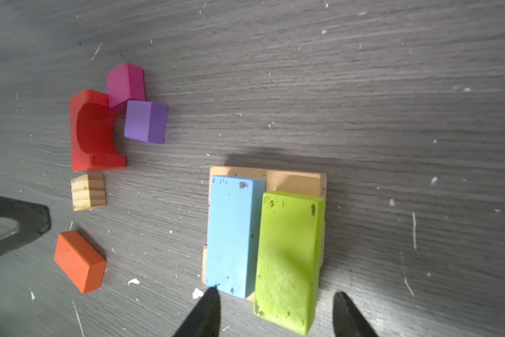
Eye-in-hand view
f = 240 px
A curtain drawn across the picture starting from the left side would cover which first, the lime-green wooden block at pixel [292, 215] or the orange block at pixel [82, 263]?
Answer:
the orange block
If I crop the image to keep only what lies left of the gripper, will the tan cube at pixel [89, 194] still be in the crop?
Answer:
yes
A stop to keep the tan cube at pixel [89, 194] from being dragged toward the gripper should go on which side of the tan cube at pixel [89, 194], right or left, in the camera's view?
Answer:
right
Which way, right or left in the camera view, would the orange block at pixel [82, 263] need to slide to close the horizontal gap with the lime-green wooden block at pixel [292, 215]?
Answer:
right
Pulled directly away from the camera, would the tan cube at pixel [89, 194] lead the way ahead of the blue block at pixel [236, 196]?
Answer:
yes
